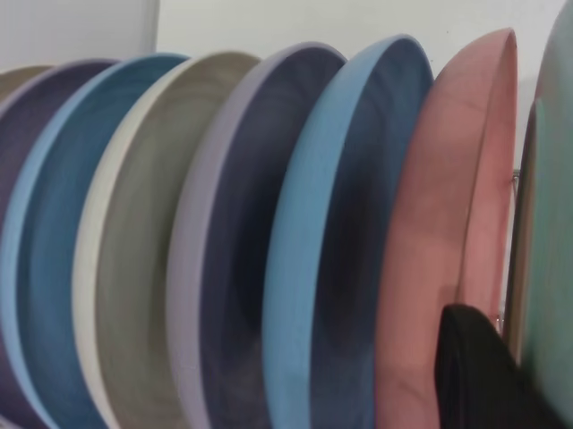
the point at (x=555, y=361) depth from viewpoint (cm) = 10.2
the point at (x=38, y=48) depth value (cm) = 43.5
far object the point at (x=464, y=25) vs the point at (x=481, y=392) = point at (x=464, y=25)
